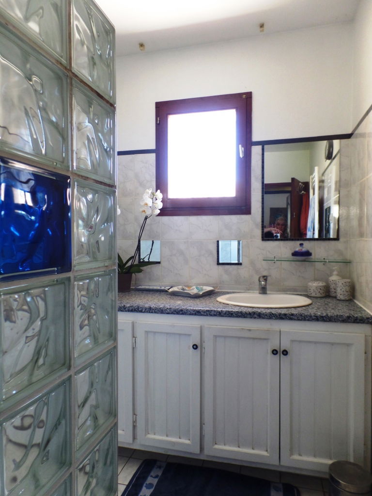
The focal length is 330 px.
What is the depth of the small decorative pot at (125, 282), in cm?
218.3
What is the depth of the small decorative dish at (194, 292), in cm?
207.0
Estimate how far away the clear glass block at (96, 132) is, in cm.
76.2
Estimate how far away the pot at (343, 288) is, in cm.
188.9
